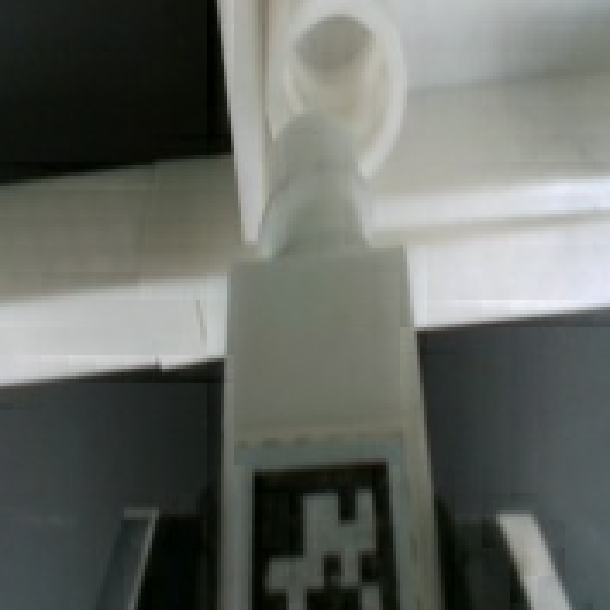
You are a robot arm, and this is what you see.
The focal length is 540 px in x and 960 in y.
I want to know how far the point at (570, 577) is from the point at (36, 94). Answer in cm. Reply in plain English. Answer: The estimated distance from the point at (36, 94) to the point at (570, 577) is 28.8cm.
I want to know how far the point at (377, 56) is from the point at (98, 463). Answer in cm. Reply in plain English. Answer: The estimated distance from the point at (98, 463) to the point at (377, 56) is 17.2cm.
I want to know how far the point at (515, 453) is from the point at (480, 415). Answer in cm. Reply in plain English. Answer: The estimated distance from the point at (480, 415) to the point at (515, 453) is 2.5cm.
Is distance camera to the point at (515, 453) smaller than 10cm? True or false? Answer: false
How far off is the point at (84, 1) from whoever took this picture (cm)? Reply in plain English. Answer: Measured from the camera, the point at (84, 1) is 14.8cm away.
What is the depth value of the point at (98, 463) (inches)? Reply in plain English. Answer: The point at (98, 463) appears at a camera distance of 9.7in.
